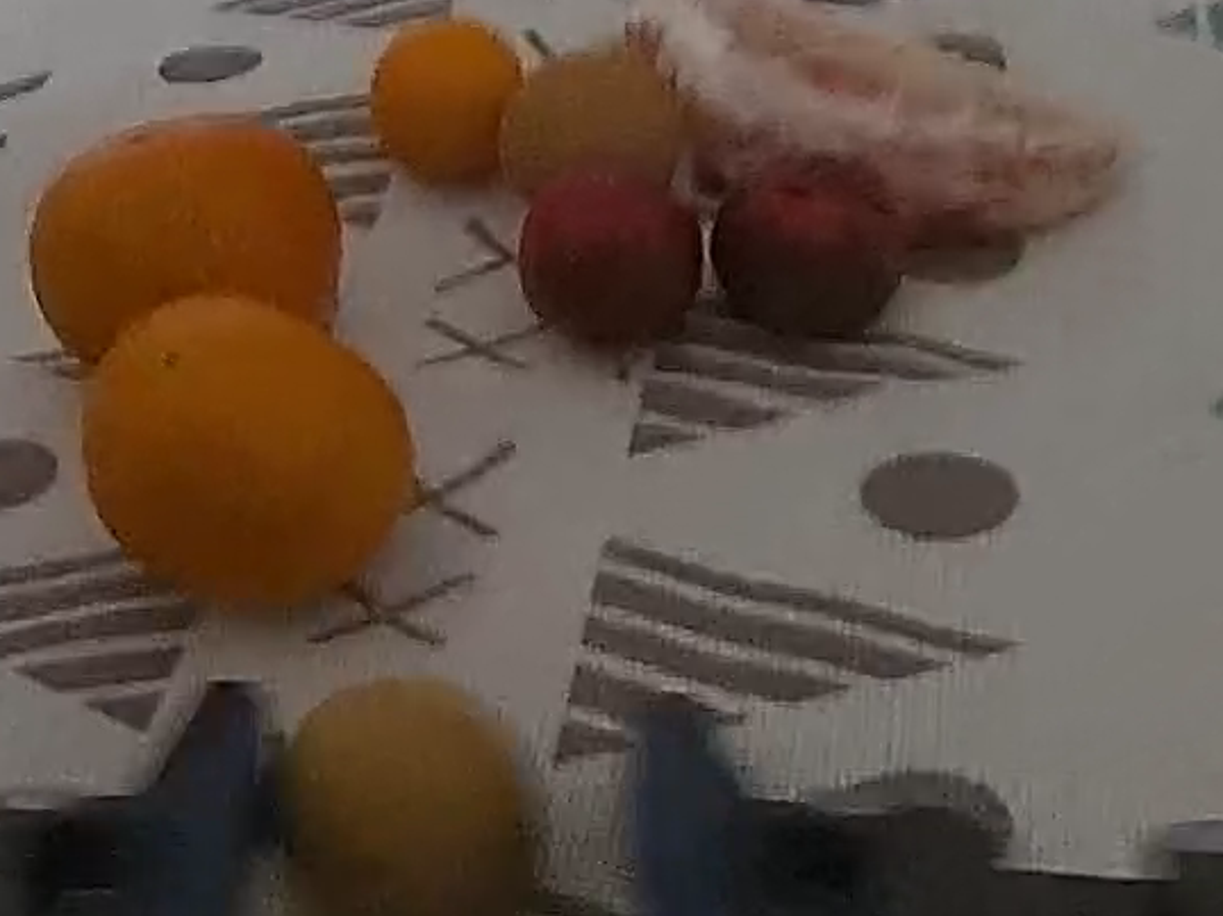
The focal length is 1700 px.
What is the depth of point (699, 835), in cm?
10.2
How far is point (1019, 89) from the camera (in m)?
0.235
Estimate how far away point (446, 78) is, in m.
0.252
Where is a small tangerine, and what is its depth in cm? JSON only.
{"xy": [444, 101], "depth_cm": 25.2}
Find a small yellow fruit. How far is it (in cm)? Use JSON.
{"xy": [410, 812], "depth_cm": 12.5}
